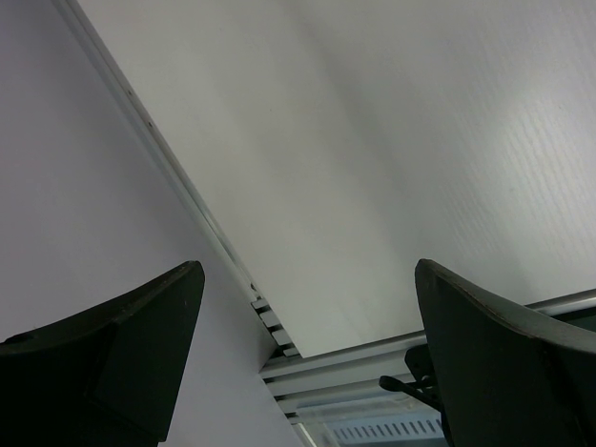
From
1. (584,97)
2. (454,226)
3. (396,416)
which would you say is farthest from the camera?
(396,416)

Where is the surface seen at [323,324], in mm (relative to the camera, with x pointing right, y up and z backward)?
(29, -115, -423)

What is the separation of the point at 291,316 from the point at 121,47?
35.2 cm

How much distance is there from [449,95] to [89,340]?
0.29 metres

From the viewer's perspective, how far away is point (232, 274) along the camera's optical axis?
1.607 ft

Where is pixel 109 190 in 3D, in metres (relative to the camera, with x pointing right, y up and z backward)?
(-0.219, 0.039, -0.433)

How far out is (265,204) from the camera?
39.4 cm

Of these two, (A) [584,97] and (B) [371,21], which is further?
(B) [371,21]

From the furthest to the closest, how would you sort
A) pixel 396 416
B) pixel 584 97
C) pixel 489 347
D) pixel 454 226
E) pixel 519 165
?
pixel 396 416
pixel 454 226
pixel 519 165
pixel 584 97
pixel 489 347

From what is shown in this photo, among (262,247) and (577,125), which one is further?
(262,247)

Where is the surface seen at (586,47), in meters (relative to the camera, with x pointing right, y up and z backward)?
(0.189, 0.115, -0.237)

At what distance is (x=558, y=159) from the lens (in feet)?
0.88

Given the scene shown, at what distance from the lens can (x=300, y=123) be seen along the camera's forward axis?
0.34 m

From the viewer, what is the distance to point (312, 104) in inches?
13.02

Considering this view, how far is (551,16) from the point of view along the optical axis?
239 millimetres

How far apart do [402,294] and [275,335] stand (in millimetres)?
198

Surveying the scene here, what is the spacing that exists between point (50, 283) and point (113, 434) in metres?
0.33

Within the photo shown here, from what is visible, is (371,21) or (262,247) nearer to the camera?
(371,21)

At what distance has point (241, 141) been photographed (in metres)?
0.38

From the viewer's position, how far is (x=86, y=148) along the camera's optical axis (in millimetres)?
430

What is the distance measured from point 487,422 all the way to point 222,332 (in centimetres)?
42.8

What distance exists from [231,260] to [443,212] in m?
0.27

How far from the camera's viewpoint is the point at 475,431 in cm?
9.4
